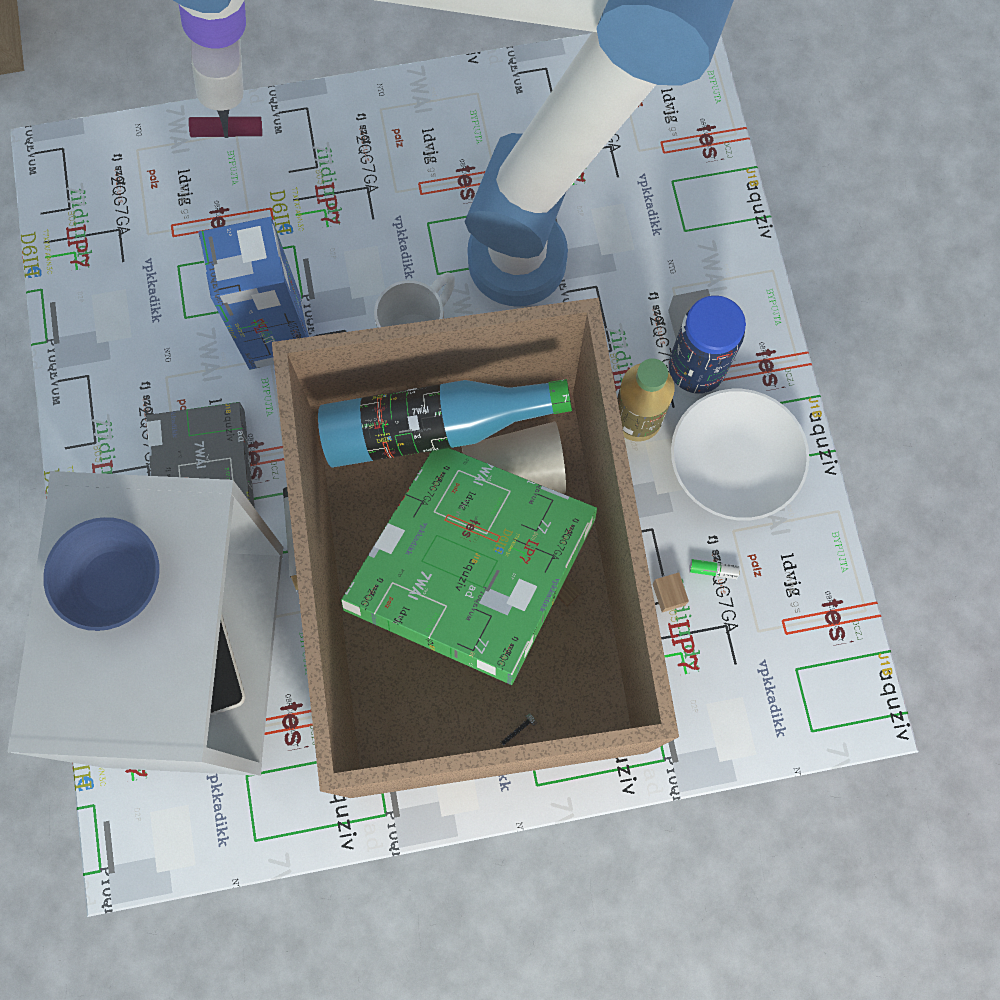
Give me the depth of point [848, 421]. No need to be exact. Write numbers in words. two hundred six centimetres
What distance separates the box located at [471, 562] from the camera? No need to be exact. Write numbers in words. one hundred ten centimetres
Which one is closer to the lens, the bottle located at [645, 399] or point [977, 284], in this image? the bottle located at [645, 399]
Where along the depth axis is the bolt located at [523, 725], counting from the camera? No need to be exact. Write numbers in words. one hundred twenty-two centimetres
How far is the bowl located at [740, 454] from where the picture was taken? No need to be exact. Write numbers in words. one hundred thirty-one centimetres
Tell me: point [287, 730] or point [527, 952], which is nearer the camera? point [287, 730]
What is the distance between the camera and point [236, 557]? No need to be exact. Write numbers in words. one hundred twenty-seven centimetres
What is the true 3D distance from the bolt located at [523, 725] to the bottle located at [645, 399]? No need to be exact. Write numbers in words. thirty-five centimetres
